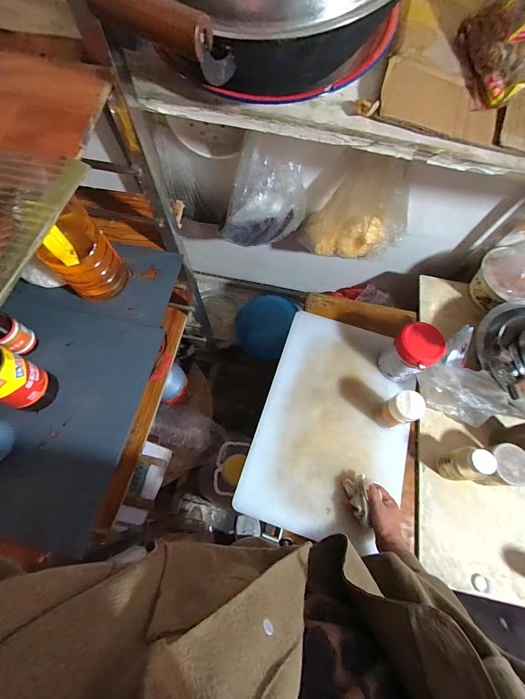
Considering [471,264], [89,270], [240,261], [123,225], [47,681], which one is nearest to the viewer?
[47,681]

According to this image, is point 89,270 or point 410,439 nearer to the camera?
point 89,270

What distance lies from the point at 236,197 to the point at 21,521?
0.733 meters

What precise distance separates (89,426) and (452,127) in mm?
726

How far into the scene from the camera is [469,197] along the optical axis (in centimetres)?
80.3

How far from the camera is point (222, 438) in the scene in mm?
1105

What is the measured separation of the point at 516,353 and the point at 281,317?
31.59 inches

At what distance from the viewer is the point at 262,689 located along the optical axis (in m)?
0.166

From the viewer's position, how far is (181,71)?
1.418ft

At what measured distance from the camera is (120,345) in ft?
2.026

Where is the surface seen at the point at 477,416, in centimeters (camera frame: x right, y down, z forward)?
(48.8, 15.2, 70.2)

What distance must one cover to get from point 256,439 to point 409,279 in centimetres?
77.6

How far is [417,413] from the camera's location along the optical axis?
658 mm

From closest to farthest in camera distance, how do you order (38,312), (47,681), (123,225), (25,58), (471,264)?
(47,681) → (25,58) → (38,312) → (123,225) → (471,264)

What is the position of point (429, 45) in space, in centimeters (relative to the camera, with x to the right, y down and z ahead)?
(22.7, -41.2, 41.8)

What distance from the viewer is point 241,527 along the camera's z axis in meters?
1.259

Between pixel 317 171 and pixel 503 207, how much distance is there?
1.559ft

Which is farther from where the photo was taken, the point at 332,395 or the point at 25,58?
the point at 332,395

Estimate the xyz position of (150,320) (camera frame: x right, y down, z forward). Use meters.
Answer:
(-0.231, -0.059, 0.637)

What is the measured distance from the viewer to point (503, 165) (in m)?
0.430

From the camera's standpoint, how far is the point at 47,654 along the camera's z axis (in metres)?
0.131

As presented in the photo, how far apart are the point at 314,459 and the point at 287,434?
81 mm

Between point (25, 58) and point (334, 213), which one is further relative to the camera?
point (334, 213)
